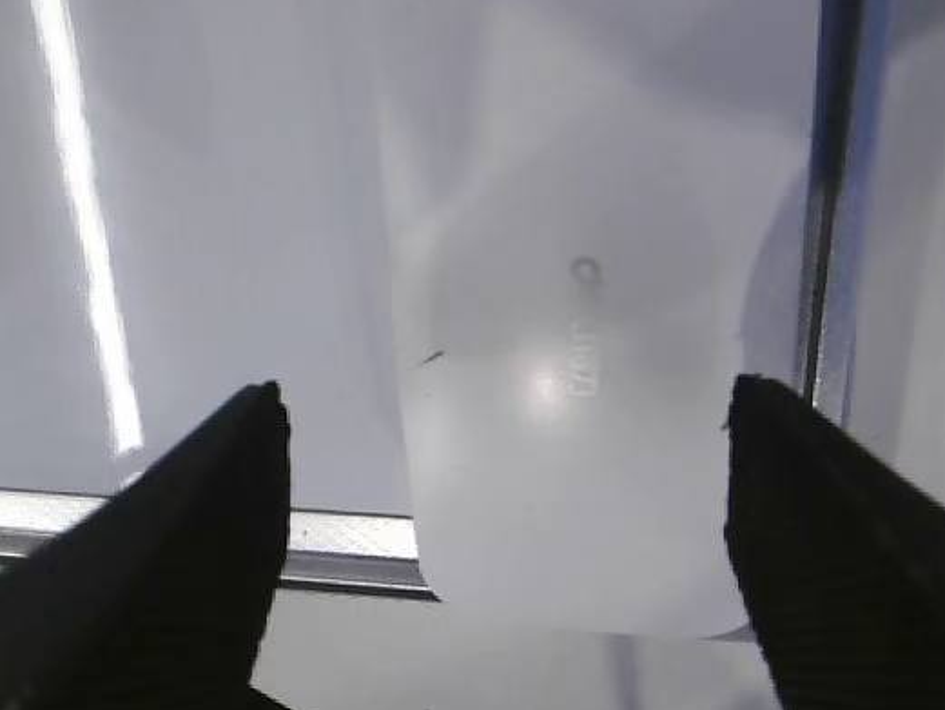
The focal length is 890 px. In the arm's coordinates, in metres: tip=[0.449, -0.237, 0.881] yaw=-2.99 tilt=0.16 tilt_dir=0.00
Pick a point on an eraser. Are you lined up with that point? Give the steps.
Eraser: at (590, 249)
Spot straight below the gripper: (522, 356)
Offset right in the picture: about 0.011 m
Offset up in the picture: about 0.018 m
Picture right, in the arm's axes = (cos(yaw), sin(yaw)) = (cos(-2.99), sin(-2.99)) = (-0.989, -0.151)
Picture up, in the arm's axes = (-sin(yaw), cos(yaw)) = (0.151, -0.989)
Move = offset right * picture right + offset up * picture up = 0.011 * (-0.989, -0.151) + 0.018 * (0.151, -0.989) = (-0.008, -0.019) m
Goal = tip + move = (0.449, -0.237) + (-0.008, -0.019) = (0.441, -0.256) m
Length of the move = sqrt((-0.008)^2 + (-0.019)^2) = 0.021 m
Lined up (within 0.02 m)? 0.021 >= 0.02, so no
